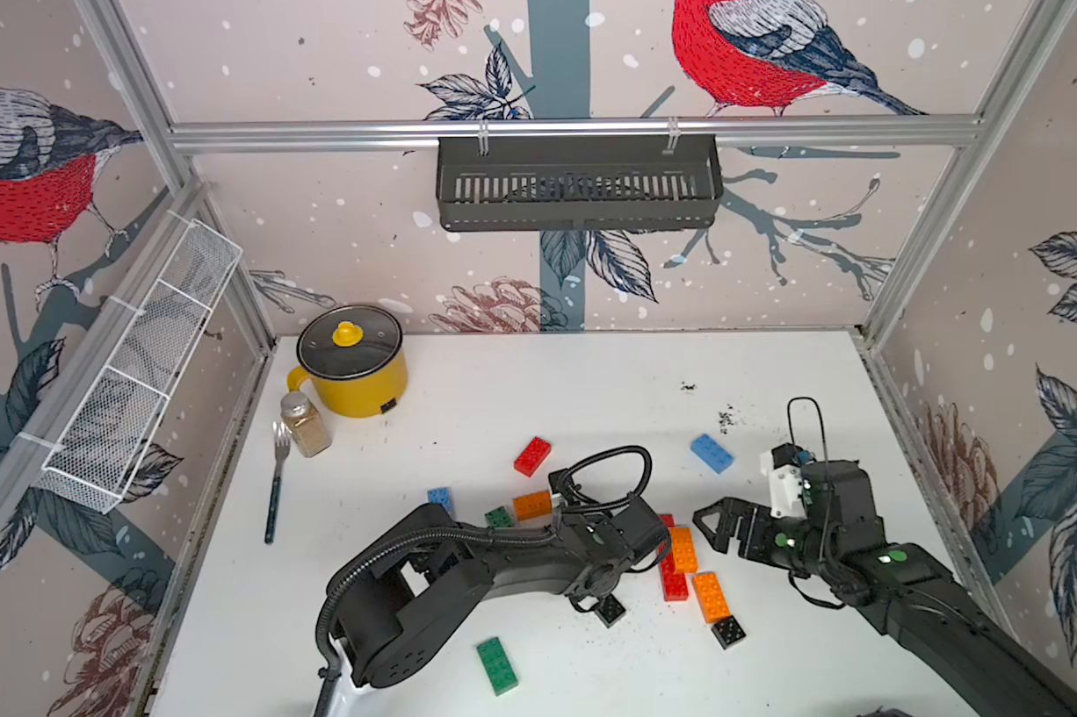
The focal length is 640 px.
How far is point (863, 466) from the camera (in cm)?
104.3
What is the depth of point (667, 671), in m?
0.842
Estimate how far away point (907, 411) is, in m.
1.169
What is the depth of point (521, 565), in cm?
57.3
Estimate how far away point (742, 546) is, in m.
0.739
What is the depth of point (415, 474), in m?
1.045
